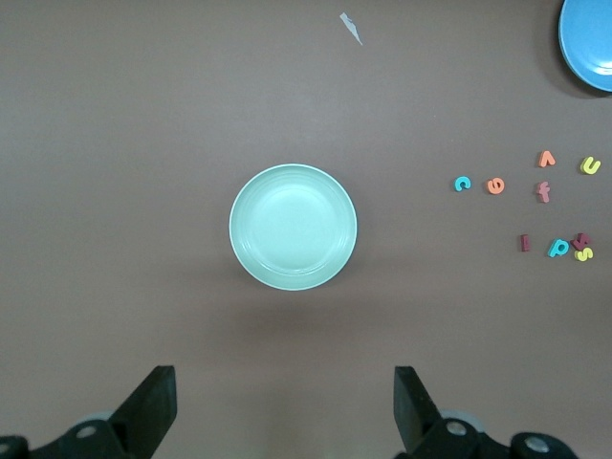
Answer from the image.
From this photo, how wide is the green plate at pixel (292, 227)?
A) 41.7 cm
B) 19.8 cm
B
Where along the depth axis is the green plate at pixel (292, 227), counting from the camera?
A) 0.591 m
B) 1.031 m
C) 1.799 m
A
